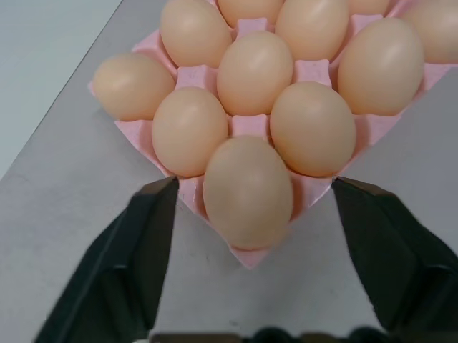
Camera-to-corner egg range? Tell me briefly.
10 cm from the camera.
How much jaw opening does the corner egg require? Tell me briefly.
I'd put it at 4 cm.
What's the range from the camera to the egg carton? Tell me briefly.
13 cm from the camera.
